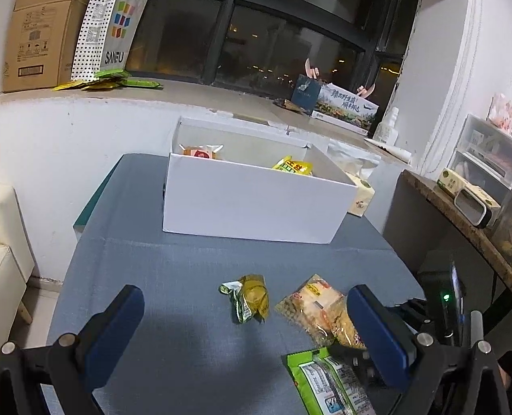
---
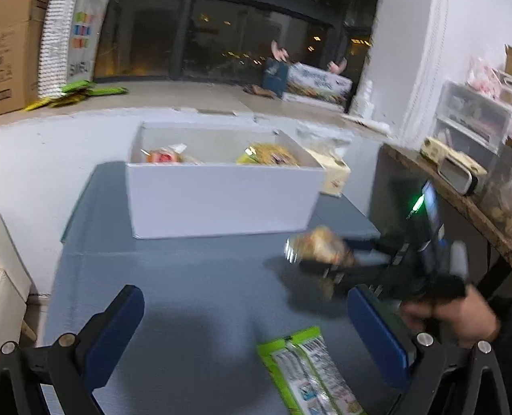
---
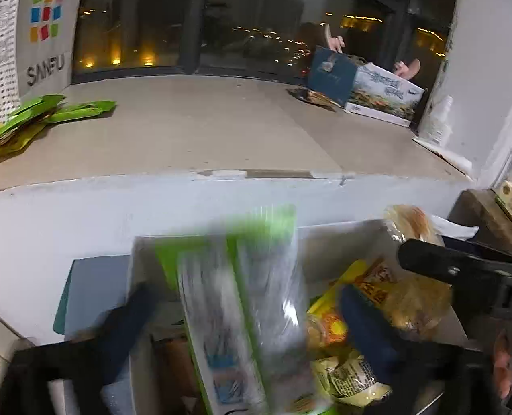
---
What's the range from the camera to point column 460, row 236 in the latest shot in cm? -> 25.9 cm
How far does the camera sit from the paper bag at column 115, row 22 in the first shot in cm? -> 54.2 cm
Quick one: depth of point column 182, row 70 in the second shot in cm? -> 90.7 cm
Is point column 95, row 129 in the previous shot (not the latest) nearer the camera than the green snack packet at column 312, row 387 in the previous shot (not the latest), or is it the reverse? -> the green snack packet at column 312, row 387 in the previous shot (not the latest)
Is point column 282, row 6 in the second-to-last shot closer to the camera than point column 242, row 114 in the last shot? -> nope
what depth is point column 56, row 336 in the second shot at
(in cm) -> 17.2 cm
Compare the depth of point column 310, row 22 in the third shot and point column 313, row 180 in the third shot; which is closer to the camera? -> point column 313, row 180 in the third shot
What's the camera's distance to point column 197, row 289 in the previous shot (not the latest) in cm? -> 28.2 cm
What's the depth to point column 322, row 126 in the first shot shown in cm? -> 76.8 cm
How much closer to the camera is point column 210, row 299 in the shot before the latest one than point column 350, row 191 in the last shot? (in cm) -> 7.2 cm
